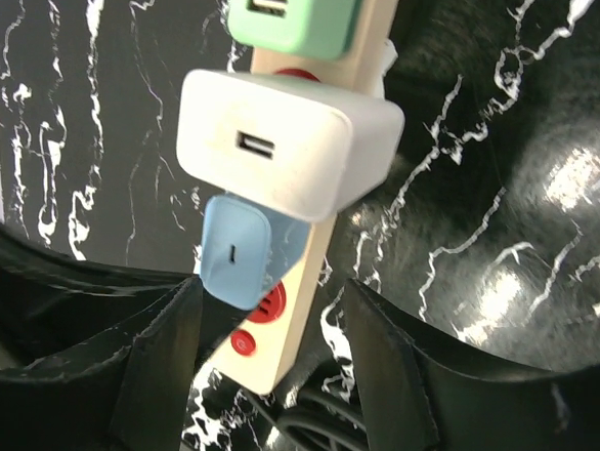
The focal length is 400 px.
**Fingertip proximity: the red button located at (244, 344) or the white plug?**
white plug

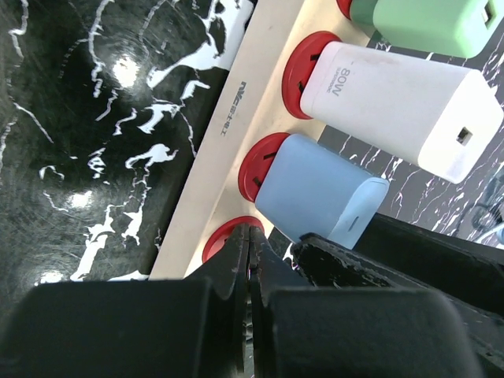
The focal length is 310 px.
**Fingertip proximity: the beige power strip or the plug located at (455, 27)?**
beige power strip

